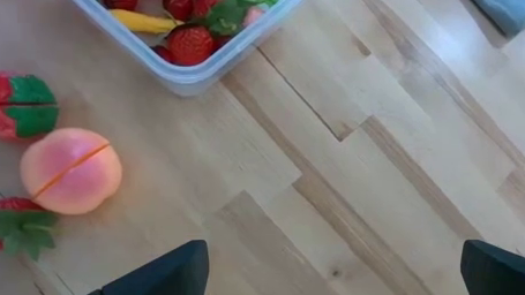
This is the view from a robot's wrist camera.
how much to nudge the hand left or right for the peach ball
(1) 15 cm left
(2) 15 cm right
(1) 15 cm left
Which way should I jog the tool to line it up with the strawberry @ <19, 222>, left or right?
(1) right
(2) left
(2) left
Is the strawberry @ <19, 222> beyond where the jaws end up after a 20 cm advance along their pointing direction?
(1) Yes
(2) No
(2) No
Tell me the along-axis distance from the gripper's tips to the peach ball.
(1) 16 cm
(2) 8 cm
(3) 11 cm
(4) 22 cm
(3) 11 cm
